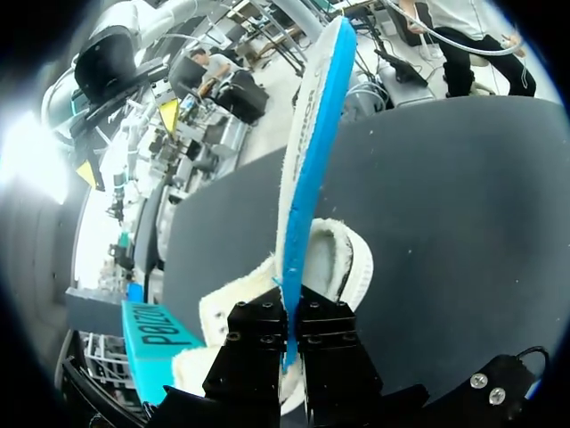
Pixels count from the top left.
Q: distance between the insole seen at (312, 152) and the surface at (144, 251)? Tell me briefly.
Between the insole seen at (312, 152) and the surface at (144, 251), the distance is 1.403 m.
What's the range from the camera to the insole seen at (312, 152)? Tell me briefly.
The depth of the insole seen at (312, 152) is 0.059 m.
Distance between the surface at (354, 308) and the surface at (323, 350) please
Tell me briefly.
As the crow flies, the surface at (354, 308) to the surface at (323, 350) is 0.109 m.
